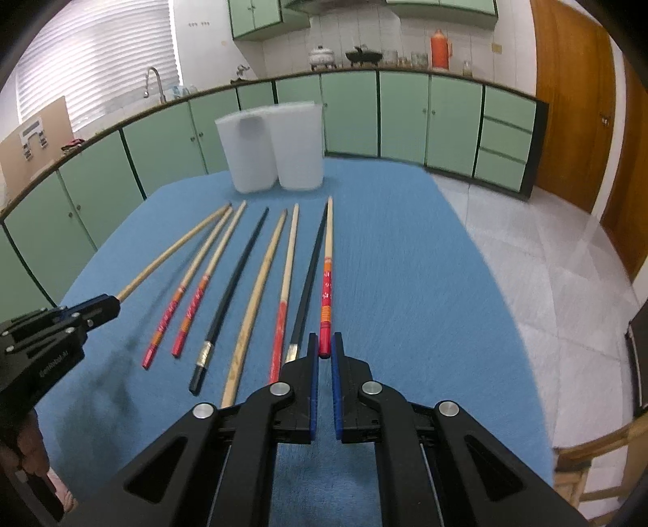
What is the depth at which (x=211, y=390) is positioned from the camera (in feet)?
0.47

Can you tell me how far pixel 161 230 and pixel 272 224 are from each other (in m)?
0.19

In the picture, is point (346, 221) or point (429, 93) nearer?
point (346, 221)

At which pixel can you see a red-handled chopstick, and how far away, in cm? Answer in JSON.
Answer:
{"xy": [326, 292], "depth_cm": 19.4}

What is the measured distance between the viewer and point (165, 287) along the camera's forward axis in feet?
0.73

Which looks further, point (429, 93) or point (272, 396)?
point (429, 93)

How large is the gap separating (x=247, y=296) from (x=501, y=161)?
1831 mm

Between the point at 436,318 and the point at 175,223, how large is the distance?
364 mm

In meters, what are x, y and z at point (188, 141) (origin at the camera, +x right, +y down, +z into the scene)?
(-0.885, -0.877, 1.277)

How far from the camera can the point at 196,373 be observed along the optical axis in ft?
0.48

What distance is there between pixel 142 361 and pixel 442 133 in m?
1.87

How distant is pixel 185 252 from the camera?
0.26 meters

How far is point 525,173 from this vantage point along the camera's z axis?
1179 mm

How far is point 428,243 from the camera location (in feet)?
0.78

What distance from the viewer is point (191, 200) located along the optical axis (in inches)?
14.83

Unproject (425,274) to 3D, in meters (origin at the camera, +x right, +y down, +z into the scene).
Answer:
(0.090, -0.002, 0.207)

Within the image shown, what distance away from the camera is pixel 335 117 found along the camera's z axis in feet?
5.52

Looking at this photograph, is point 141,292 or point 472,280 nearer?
point 472,280
